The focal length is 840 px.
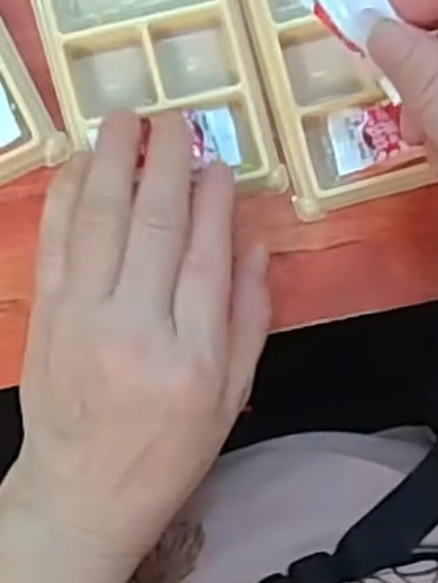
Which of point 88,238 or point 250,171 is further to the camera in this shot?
point 250,171

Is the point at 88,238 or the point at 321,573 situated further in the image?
the point at 321,573

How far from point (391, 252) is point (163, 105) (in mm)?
109

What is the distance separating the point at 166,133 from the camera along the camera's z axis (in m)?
0.32

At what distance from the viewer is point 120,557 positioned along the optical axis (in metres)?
0.31

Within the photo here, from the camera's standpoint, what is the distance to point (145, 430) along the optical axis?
293mm

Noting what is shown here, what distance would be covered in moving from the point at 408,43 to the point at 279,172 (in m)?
0.08

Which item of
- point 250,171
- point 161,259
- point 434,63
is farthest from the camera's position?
point 250,171

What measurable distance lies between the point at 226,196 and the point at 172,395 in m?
0.08

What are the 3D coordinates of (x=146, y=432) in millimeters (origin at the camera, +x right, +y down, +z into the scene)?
(-25, 49, 294)

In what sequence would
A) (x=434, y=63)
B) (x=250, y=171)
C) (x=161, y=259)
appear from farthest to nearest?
1. (x=250, y=171)
2. (x=161, y=259)
3. (x=434, y=63)

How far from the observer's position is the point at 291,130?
0.33 m

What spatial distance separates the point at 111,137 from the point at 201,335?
0.08 metres

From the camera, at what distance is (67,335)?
0.977 feet

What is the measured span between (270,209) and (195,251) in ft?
0.18

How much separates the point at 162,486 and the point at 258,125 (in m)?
0.14

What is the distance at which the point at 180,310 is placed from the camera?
294mm

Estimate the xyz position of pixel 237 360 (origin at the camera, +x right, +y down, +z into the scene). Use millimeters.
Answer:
(7, 26, 315)

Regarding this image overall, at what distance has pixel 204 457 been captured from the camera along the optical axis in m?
0.31

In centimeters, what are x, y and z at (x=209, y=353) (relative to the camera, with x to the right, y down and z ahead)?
(-0.3, 2.2, 29.1)

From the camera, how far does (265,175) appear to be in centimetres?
33.1

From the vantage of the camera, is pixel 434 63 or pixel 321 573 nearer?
pixel 434 63

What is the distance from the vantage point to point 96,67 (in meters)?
0.34
